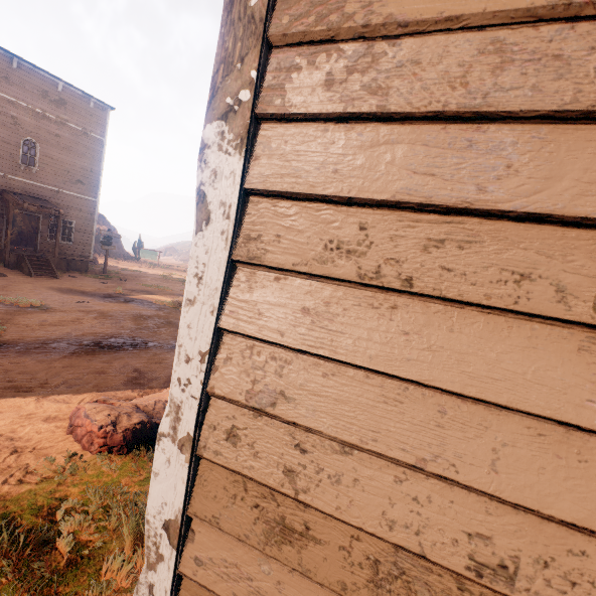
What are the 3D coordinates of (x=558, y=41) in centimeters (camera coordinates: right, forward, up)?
(56, 71, 55)

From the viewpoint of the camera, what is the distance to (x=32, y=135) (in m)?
18.1

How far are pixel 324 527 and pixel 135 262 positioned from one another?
48.3m

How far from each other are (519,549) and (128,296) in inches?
693

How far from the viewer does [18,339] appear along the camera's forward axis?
24.3 ft

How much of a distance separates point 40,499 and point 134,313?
985 centimetres

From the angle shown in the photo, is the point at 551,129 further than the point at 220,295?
No

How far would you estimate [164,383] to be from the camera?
656 cm

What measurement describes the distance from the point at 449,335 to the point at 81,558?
11.8 feet

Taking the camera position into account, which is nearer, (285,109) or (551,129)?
(551,129)

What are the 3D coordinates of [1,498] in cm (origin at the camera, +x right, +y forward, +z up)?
(-294, 308, -199)

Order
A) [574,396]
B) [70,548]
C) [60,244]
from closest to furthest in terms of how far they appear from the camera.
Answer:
[574,396]
[70,548]
[60,244]

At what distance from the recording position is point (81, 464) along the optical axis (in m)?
3.74

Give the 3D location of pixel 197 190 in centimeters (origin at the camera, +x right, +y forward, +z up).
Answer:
(-31, 100, 33)

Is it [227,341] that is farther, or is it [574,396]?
[227,341]

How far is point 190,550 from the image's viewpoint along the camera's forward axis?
1056 mm

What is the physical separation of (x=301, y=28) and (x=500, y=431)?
1154mm

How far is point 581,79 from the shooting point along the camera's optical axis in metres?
0.69

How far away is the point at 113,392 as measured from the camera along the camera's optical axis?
18.7 feet

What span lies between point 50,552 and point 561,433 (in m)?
3.81

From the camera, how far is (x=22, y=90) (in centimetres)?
1737

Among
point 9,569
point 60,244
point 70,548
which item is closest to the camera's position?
point 9,569

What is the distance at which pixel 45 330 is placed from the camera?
27.7ft
